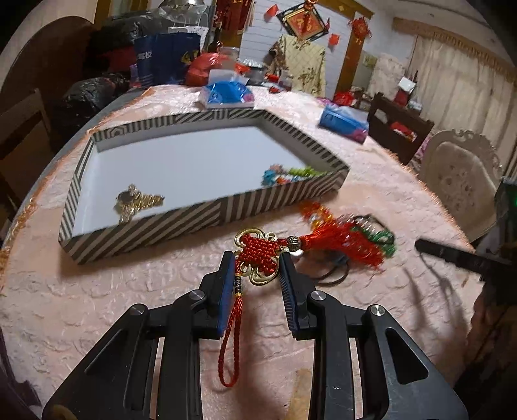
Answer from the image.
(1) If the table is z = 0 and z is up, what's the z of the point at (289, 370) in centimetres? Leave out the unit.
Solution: 0.0
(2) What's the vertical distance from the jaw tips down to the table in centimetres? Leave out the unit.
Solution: 2.8
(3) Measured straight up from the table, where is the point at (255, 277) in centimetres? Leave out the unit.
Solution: 2.7
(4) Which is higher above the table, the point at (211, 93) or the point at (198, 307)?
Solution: point at (198, 307)
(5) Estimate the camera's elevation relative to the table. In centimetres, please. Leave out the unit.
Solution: 14.4
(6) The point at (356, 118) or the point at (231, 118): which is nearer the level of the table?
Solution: point at (231, 118)
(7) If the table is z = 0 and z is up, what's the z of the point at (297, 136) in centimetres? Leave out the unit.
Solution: 2.6
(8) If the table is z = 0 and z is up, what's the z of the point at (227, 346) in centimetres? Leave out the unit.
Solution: 0.0
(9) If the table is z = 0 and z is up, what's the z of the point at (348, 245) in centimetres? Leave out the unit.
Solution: 2.1
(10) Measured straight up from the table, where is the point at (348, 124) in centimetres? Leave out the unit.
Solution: 3.3
